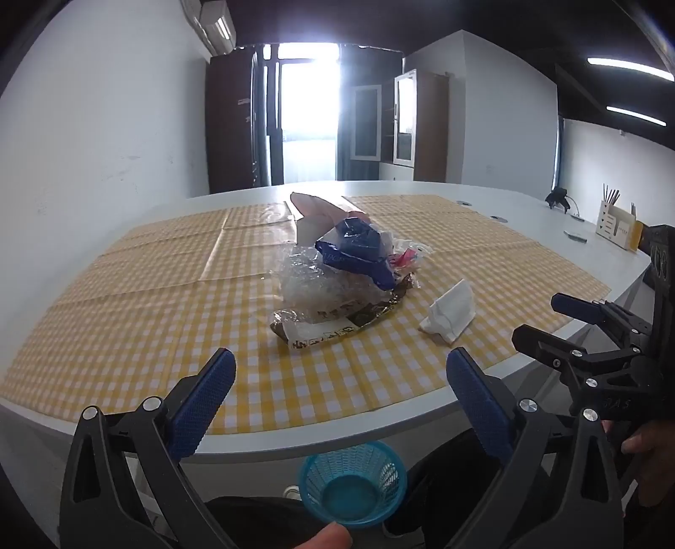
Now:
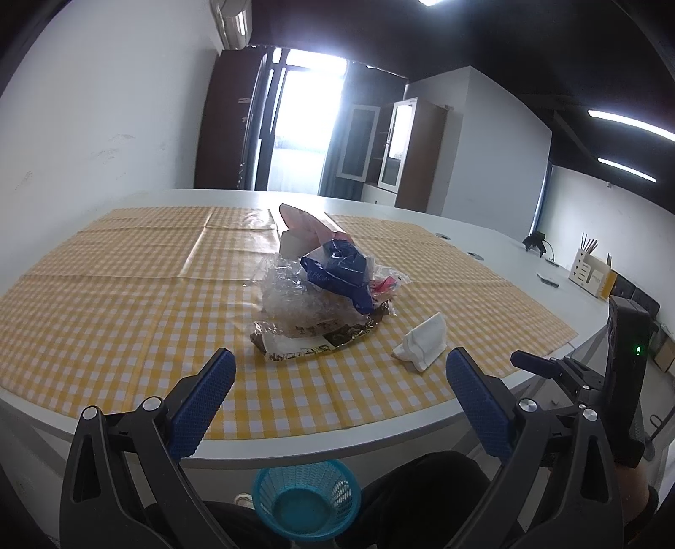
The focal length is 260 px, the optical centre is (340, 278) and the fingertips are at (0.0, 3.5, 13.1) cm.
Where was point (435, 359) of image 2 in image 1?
[464, 328]
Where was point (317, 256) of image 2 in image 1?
[330, 238]
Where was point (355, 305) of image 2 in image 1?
[376, 282]
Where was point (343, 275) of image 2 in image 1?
[358, 253]
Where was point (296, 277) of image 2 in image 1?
[312, 262]
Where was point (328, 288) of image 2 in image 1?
[345, 268]
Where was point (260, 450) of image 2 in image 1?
[286, 440]
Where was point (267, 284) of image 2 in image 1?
[284, 273]
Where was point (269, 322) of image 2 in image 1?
[290, 311]
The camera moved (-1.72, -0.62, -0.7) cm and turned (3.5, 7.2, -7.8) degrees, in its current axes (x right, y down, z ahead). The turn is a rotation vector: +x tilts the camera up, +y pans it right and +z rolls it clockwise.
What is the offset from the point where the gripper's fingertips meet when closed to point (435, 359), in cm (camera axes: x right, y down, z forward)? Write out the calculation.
In image 1: (464, 328)
Lens distortion: too large to triangulate
Depth by eye ≈ 29.7 cm
Right of the camera ≈ 11.8 cm
Down from the camera ≈ 10.0 cm
Offset = (right, down, depth) − fingertips = (11.8, 10.0, 29.7) − (0.0, 3.5, 13.1) = (11.8, 6.5, 16.6) cm
If I closed now, would that point be between the fingertips? no
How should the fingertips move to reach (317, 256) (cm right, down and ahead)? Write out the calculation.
In image 1: (330, 238)
Lens distortion: small
With the camera's turn undone = (330, 238) rotated by (-3.5, -7.2, 7.8) degrees = (302, 251)
Disparity in x = 302 − 317 = -15 px
Pixels from centre = 302 − 340 = -38 px
Depth = (focal length × move right − pixels from centre × move ahead) ÷ disparity = (260 × (-1.72) − (-38) × (-0.7)) ÷ (-15) = (-447.2 − 26.6) ÷ (-15) = -473.8 ÷ (-15) = 31.6 cm
Right of the camera ≈ -2.9 cm
Down from the camera ≈ -2.8 cm
Offset = (right, down, depth) − fingertips = (-2.9, -2.8, 31.6) − (0.0, 3.5, 13.1) = (-2.9, -6.3, 18.5) cm
If I closed now, would that point be between the fingertips? no
